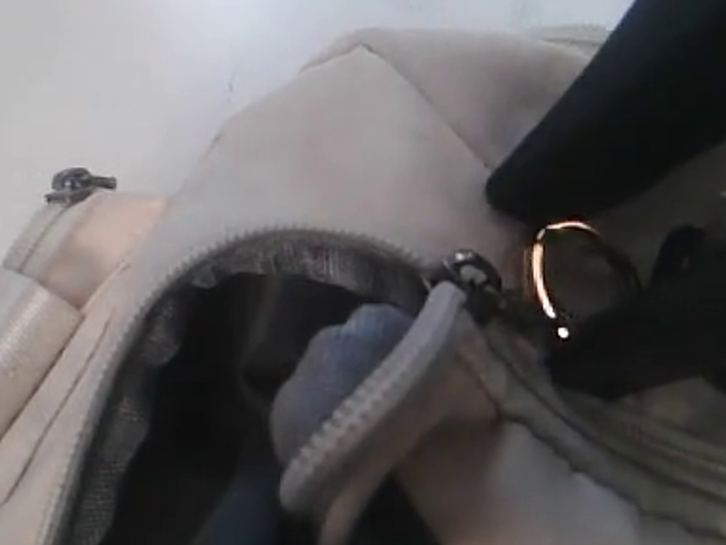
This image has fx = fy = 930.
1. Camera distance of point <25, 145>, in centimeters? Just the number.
41.4
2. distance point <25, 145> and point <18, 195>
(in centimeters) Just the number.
2.8
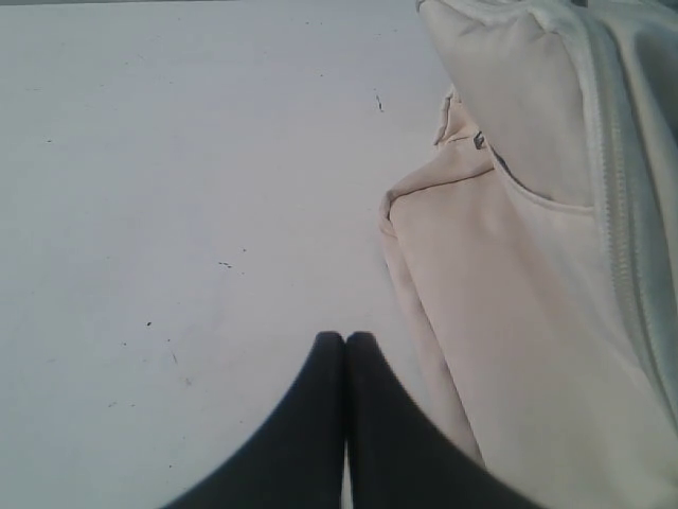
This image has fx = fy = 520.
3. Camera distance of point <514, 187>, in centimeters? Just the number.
19.0
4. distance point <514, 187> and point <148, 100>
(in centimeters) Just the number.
37.9
